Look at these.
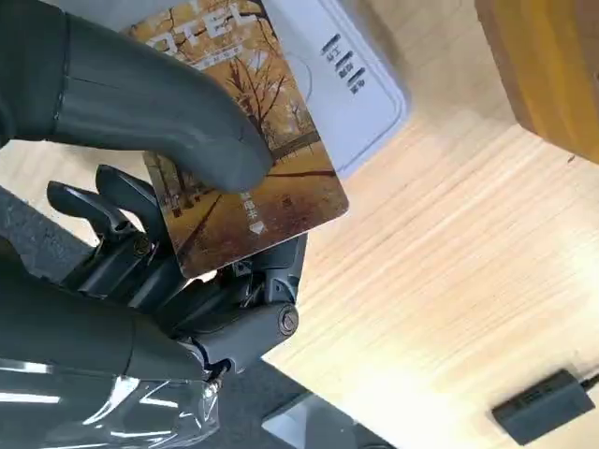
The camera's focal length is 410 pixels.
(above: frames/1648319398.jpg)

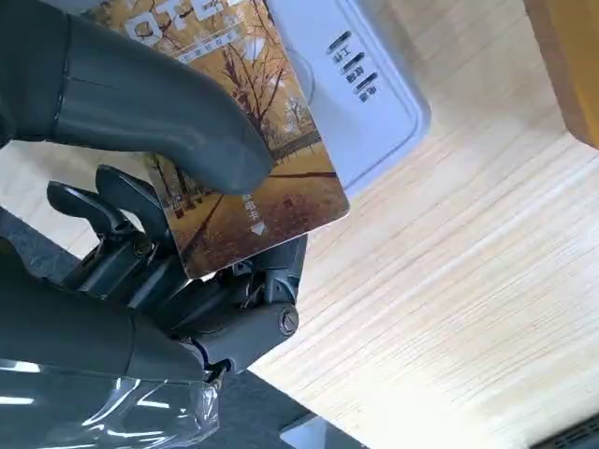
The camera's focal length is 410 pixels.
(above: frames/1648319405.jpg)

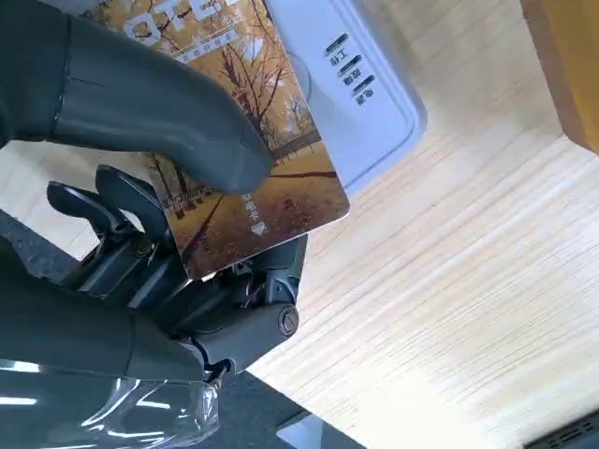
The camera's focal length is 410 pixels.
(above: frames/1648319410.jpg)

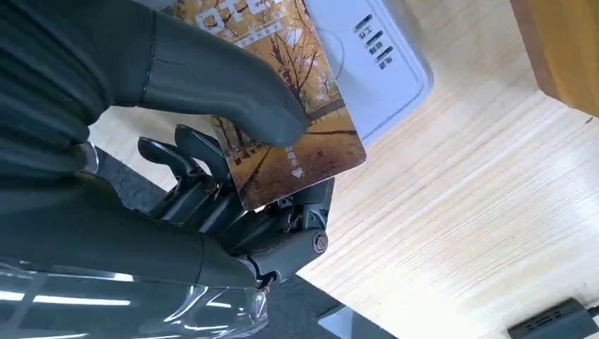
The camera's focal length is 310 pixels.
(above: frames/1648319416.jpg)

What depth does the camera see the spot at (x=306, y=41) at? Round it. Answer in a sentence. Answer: The depth of the spot at (x=306, y=41) is 5 in.
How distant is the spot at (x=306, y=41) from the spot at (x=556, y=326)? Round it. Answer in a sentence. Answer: Taking depth into account, the spot at (x=556, y=326) and the spot at (x=306, y=41) are 14 in apart.
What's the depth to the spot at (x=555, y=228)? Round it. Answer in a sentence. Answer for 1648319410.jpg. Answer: The range from the camera to the spot at (x=555, y=228) is 9 in.
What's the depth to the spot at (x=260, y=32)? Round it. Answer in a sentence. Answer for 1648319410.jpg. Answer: By my estimate, the spot at (x=260, y=32) is 5 in from the camera.
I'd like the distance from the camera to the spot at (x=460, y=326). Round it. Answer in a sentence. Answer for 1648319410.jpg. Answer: Along the camera's viewing axis, the spot at (x=460, y=326) is 10 in out.
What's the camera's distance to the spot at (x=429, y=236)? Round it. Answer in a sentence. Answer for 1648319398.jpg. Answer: The scene depth at the spot at (x=429, y=236) is 10 in.
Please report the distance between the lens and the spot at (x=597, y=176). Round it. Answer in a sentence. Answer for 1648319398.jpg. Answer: The camera sees the spot at (x=597, y=176) at a depth of 10 in.
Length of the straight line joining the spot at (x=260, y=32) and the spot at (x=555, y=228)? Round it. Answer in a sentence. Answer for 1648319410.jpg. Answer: Going straight from the spot at (x=260, y=32) to the spot at (x=555, y=228) covers 8 in.
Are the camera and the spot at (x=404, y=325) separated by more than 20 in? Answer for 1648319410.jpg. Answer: no
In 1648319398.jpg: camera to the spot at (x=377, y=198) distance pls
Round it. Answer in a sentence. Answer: Along the camera's viewing axis, the spot at (x=377, y=198) is 10 in out.
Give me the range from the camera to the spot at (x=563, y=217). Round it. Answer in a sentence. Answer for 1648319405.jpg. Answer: From where the picture was taken, the spot at (x=563, y=217) is about 9 in away.
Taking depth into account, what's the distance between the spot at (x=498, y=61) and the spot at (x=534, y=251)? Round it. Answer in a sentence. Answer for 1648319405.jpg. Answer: The direct distance between the spot at (x=498, y=61) and the spot at (x=534, y=251) works out to 5 in.
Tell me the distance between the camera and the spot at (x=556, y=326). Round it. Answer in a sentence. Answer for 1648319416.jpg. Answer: The image puts the spot at (x=556, y=326) at a depth of 11 in.
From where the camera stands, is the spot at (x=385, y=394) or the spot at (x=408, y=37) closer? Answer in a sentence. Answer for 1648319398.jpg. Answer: Of the two, the spot at (x=385, y=394) and the spot at (x=408, y=37), the one nearest the camera is the spot at (x=408, y=37).
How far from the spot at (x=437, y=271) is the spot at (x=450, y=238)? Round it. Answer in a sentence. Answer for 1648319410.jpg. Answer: The segment joining the spot at (x=450, y=238) and the spot at (x=437, y=271) has a length of 1 in.
